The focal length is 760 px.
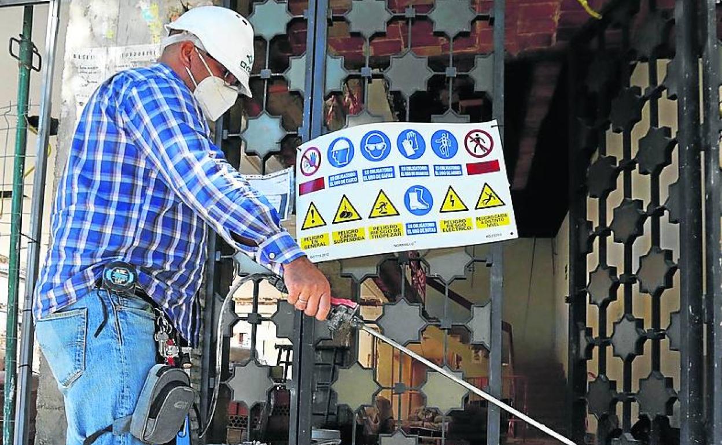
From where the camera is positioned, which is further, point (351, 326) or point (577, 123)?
point (577, 123)

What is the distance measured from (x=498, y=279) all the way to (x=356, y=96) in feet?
8.62

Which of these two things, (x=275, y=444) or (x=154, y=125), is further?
(x=275, y=444)

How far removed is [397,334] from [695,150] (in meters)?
1.36

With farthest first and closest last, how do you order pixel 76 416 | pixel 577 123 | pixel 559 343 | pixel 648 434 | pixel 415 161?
pixel 559 343 → pixel 577 123 → pixel 648 434 → pixel 415 161 → pixel 76 416

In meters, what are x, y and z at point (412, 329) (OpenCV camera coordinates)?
(0.20, 0.43, 3.03)

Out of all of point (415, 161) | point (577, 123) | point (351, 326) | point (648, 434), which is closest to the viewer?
point (351, 326)

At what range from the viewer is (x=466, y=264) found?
10.0 ft

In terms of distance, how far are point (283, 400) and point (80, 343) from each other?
3.56m

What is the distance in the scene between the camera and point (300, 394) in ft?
9.77

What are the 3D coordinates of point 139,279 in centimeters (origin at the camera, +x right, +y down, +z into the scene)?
(-65, 17, 223)

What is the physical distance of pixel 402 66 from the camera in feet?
10.4

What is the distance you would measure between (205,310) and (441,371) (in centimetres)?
109

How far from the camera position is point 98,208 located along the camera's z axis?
221 cm

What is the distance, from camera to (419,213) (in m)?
3.03

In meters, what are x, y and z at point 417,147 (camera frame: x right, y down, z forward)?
(0.23, -0.31, 3.10)

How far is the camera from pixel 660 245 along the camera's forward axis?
3656 millimetres

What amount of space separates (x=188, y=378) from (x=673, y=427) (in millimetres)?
2148

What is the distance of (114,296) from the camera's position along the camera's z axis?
7.08ft

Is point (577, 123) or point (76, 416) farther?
point (577, 123)

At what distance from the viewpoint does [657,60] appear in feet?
12.5

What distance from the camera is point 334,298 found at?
2.52m

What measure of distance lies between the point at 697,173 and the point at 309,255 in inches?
61.3
